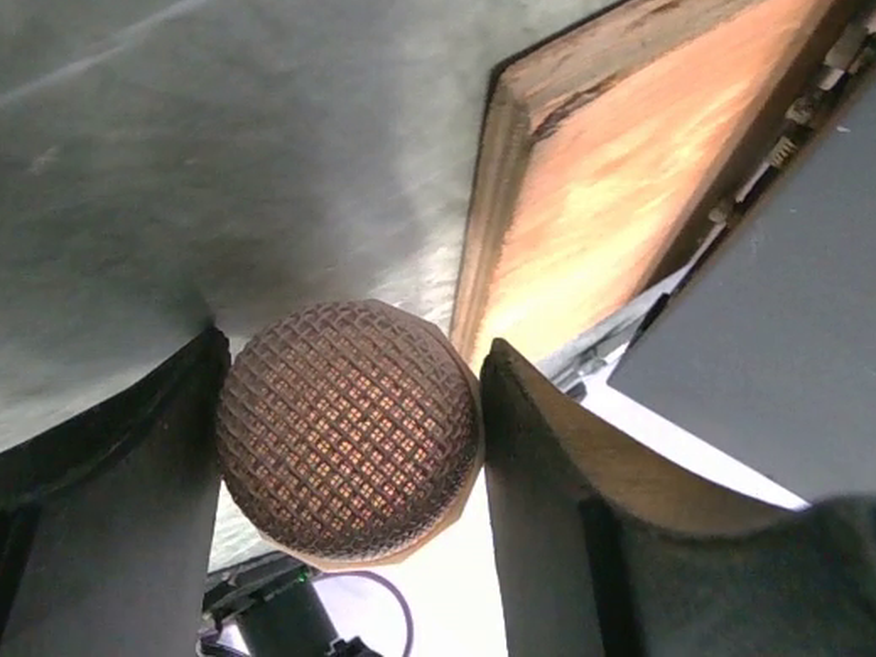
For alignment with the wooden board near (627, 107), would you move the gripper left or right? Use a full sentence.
The side of the gripper that the wooden board near (627, 107) is on is the right.
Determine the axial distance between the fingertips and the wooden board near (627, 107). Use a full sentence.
The remaining forward travel before the fingers are even with the wooden board near (627, 107) is 2.5cm.
